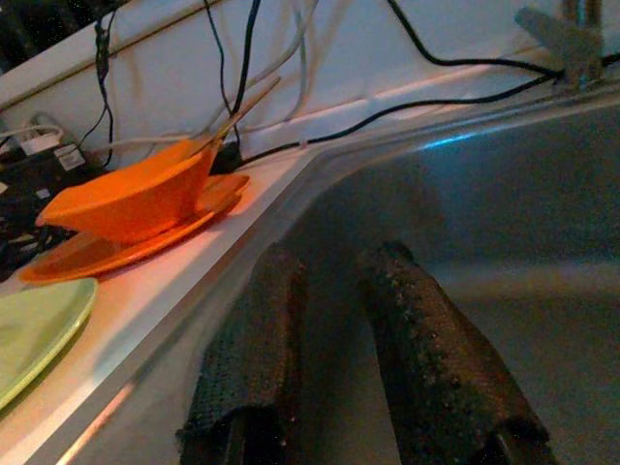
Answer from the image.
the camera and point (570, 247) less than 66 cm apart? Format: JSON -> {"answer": true}
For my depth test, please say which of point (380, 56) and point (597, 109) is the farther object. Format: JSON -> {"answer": "point (380, 56)"}
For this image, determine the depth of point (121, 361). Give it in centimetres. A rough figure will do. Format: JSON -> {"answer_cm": 21}
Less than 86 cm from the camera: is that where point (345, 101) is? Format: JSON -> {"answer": true}
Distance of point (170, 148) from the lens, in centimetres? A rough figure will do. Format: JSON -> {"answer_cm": 46}
